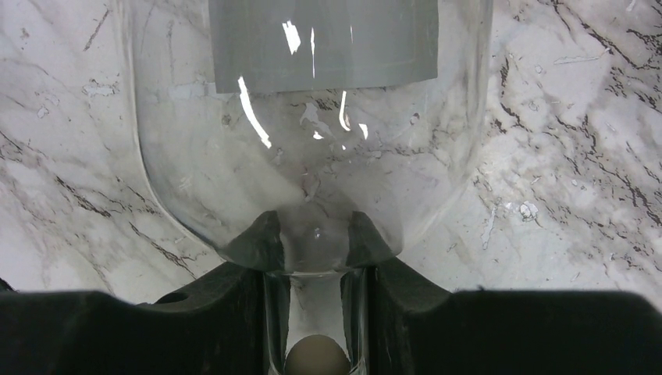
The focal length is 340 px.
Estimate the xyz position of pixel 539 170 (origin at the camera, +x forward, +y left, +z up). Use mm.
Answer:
(140, -86, 8)

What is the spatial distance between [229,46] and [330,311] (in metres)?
0.12

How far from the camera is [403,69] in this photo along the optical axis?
0.431ft

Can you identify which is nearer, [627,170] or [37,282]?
[627,170]

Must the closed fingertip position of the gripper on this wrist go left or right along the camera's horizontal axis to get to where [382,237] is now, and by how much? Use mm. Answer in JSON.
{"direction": "right", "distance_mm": 27}

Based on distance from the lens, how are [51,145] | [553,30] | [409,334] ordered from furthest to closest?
[51,145] → [553,30] → [409,334]

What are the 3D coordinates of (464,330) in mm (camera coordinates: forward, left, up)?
(36, -14, -15)

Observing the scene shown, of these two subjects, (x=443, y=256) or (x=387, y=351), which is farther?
(x=443, y=256)

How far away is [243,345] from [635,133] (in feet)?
0.54

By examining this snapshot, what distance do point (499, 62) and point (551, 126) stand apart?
0.111 feet

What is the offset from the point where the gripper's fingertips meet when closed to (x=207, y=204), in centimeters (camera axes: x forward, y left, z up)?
(0.5, 5.2, 1.2)

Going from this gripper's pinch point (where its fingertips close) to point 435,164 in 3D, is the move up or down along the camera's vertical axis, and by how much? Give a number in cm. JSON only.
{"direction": "up", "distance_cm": 2.9}

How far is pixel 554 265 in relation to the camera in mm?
148

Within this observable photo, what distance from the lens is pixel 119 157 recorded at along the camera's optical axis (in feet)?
0.51

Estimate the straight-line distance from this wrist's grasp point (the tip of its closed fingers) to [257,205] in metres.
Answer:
0.03

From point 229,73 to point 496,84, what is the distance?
108 mm

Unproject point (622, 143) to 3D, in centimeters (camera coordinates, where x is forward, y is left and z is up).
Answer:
(13.6, -11.7, 1.9)

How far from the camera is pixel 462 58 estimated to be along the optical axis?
0.13m

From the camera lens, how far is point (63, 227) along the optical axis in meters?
0.16

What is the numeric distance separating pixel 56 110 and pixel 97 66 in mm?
30

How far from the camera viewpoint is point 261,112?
0.462 feet

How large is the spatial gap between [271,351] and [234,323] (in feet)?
0.15

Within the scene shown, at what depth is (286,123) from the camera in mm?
141

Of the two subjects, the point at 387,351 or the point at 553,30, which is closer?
the point at 387,351

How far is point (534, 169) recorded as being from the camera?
140 millimetres

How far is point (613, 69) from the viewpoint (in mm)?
130

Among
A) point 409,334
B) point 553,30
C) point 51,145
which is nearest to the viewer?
point 409,334
